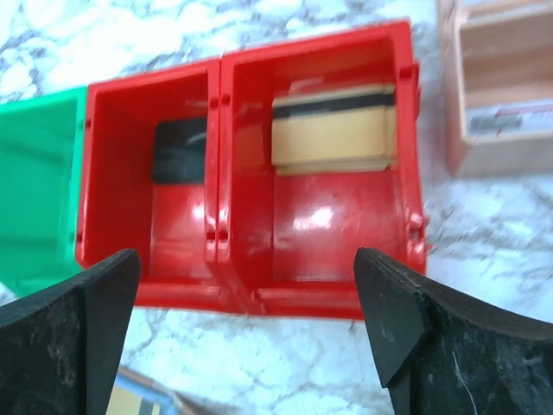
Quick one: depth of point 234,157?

24.2 cm

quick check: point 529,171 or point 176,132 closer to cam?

point 529,171

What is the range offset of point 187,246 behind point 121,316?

20.4 cm

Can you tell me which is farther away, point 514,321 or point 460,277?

point 460,277

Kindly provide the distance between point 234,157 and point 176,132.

11.8 cm

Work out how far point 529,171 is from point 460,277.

8.1 cm

